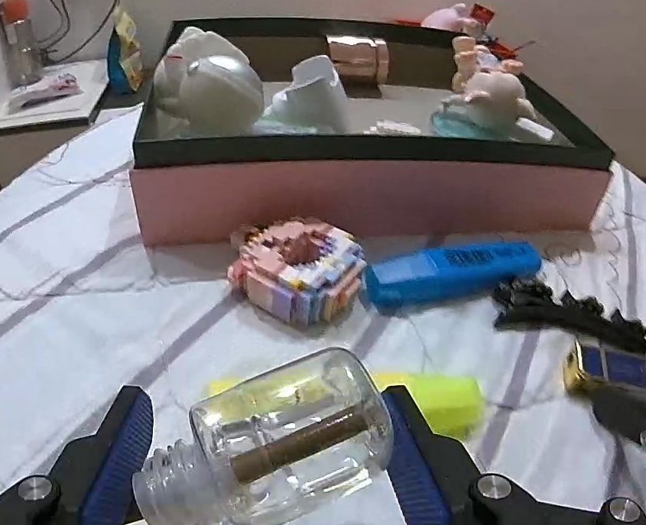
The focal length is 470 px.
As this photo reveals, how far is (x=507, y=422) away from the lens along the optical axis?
17.1 cm

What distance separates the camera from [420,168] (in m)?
0.225

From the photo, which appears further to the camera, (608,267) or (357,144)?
(608,267)

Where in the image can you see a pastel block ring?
(298,271)

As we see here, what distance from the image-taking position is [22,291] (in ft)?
0.622

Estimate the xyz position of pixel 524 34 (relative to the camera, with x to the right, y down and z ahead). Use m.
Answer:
(0.690, -0.748, 1.330)

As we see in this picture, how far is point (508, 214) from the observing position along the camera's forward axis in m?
0.256

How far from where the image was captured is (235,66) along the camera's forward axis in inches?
8.62

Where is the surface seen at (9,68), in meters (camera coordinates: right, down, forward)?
(-0.821, -0.537, 0.981)

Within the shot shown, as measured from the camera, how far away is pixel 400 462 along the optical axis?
0.098 meters

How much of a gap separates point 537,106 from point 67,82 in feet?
3.482

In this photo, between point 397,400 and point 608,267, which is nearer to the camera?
point 397,400

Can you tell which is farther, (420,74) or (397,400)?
(420,74)

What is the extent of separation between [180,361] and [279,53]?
305 mm

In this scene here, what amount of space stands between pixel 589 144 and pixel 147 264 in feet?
0.908

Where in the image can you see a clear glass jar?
(287,451)

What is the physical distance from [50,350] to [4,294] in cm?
4.7

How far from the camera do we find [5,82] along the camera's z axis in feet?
3.173

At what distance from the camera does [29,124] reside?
0.883 meters
